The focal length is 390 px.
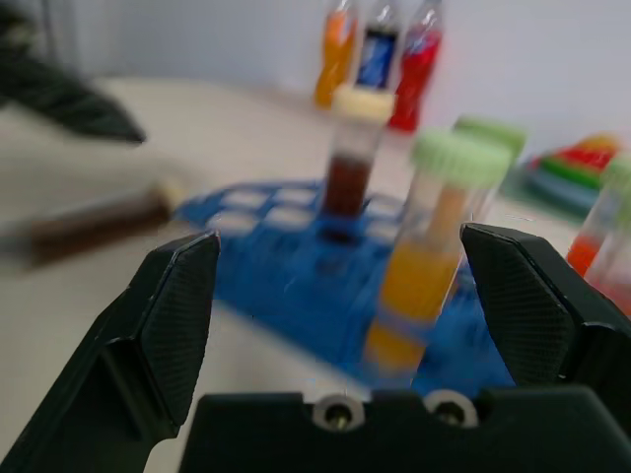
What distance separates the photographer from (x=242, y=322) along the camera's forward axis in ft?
0.678

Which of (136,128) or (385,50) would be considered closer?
(136,128)

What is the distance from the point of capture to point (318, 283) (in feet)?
0.617

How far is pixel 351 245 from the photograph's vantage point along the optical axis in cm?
22.7

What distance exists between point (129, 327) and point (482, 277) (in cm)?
7.8

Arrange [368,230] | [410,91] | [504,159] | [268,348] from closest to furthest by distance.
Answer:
1. [504,159]
2. [268,348]
3. [368,230]
4. [410,91]

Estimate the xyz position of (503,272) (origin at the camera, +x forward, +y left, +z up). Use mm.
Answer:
(83, -41, -8)

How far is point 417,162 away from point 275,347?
0.112 meters

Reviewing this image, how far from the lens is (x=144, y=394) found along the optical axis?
0.212ft

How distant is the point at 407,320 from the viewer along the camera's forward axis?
16.6 cm

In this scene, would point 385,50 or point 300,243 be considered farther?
point 385,50

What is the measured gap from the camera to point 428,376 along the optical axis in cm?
17.1

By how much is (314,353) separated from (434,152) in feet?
0.374

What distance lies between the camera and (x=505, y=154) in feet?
0.452

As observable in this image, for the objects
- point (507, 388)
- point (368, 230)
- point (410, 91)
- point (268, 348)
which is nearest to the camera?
point (507, 388)

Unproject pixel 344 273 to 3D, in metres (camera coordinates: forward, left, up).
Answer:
(0.200, -0.018, -0.019)

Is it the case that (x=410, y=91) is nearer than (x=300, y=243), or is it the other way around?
(x=300, y=243)

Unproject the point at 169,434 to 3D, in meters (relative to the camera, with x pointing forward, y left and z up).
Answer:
(0.070, 0.026, -0.036)

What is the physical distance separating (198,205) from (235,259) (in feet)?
0.124

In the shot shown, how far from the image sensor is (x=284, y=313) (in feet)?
0.654

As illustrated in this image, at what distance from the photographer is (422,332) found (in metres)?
0.166

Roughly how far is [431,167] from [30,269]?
213mm

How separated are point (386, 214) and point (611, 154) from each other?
44.1cm
